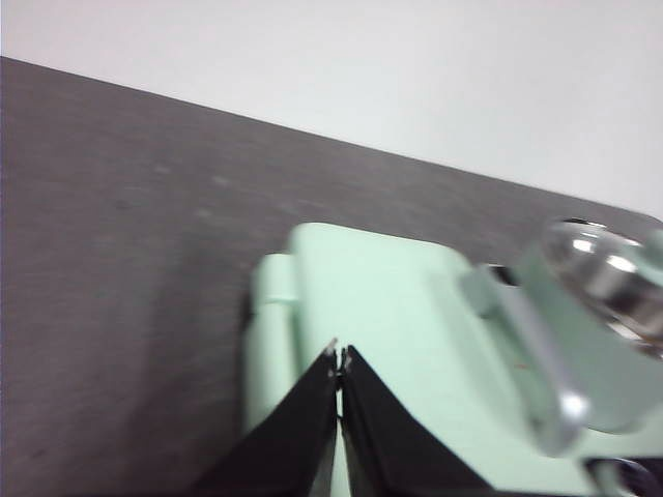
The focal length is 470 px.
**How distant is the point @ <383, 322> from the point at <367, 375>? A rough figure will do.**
0.22 m.

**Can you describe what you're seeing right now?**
My dark gripper tips are in front of a pale mint-green appliance-like object with a handle and a shiny metal part, on a dark surface with a plain light background behind it.

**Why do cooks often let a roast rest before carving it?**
Resting helps the meat hold on to its juices when it's cut.

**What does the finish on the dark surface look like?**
It looks dark brownish-grey with faint, blurry mottling.

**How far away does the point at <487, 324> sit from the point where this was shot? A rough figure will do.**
0.35 m.

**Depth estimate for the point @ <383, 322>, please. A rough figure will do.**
0.32 m.

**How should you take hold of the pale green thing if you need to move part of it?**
Gently, by its handle.

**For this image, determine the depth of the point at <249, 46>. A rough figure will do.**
0.65 m.

